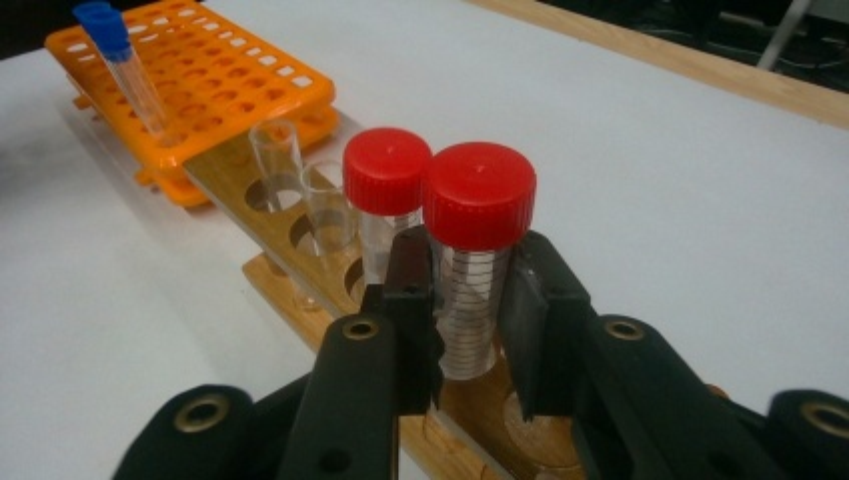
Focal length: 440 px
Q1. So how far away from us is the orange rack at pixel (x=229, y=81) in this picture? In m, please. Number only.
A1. 0.30

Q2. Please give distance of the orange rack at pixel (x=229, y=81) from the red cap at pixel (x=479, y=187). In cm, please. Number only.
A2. 29

